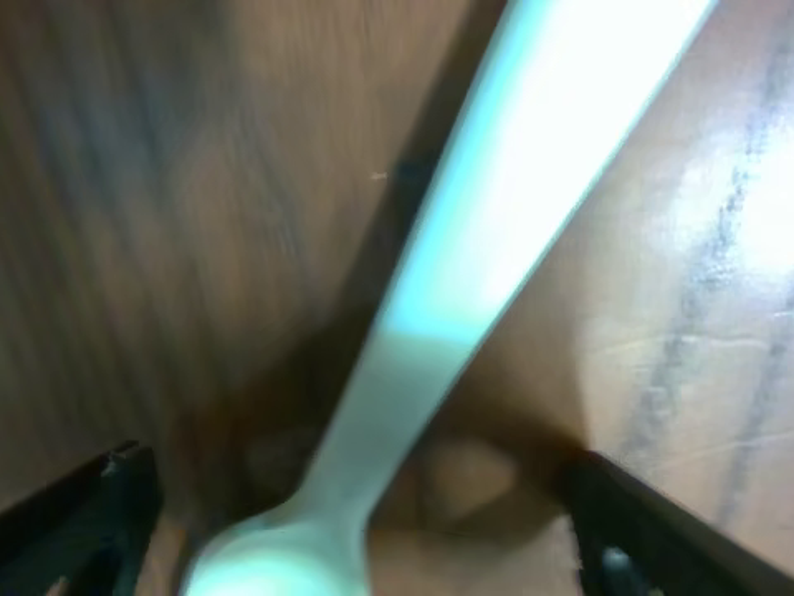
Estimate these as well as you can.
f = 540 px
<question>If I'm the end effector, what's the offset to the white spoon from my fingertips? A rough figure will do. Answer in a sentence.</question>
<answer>Shift 1 in to the right, 3 in up and 0 in forward.</answer>
